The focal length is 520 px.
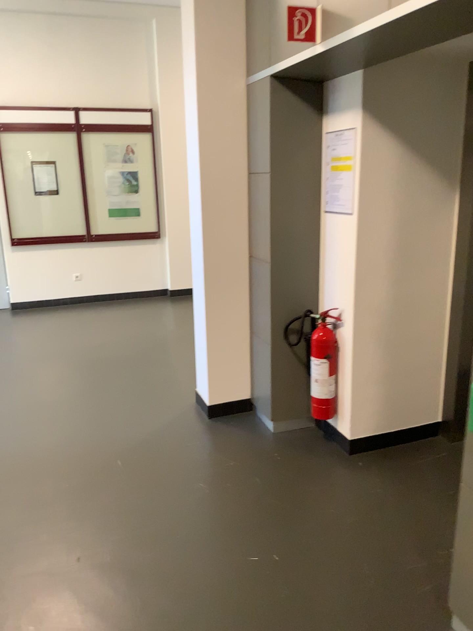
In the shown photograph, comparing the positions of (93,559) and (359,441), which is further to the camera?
(359,441)

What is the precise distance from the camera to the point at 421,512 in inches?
98.2

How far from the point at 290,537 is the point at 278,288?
1368 mm

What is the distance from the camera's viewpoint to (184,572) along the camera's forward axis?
2.16 meters

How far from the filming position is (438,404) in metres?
3.21

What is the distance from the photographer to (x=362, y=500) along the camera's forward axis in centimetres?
261

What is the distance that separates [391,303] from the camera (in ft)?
9.61

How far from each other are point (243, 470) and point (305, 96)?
208 centimetres

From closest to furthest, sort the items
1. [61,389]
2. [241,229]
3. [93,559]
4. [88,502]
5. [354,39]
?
1. [354,39]
2. [93,559]
3. [88,502]
4. [241,229]
5. [61,389]

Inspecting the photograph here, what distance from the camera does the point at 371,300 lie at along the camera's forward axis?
2.87 m

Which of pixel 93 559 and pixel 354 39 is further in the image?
pixel 93 559

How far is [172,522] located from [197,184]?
1.92 metres

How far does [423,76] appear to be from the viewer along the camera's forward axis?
2.66 m

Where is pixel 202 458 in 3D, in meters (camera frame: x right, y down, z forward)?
(-0.19, 0.87, 3.04)

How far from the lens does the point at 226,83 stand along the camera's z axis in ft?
10.0

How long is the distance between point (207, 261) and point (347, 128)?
115 centimetres

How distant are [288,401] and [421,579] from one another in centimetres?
134

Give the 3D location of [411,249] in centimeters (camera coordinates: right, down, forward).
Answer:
(97, -33, 289)

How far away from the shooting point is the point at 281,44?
97.4 inches

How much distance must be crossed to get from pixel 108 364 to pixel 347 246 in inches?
101

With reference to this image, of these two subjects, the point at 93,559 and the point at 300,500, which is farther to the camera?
the point at 300,500

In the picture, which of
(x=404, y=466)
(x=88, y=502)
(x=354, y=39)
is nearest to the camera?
(x=354, y=39)

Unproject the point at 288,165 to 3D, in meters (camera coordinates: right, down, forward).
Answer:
(0.29, -0.80, 2.92)
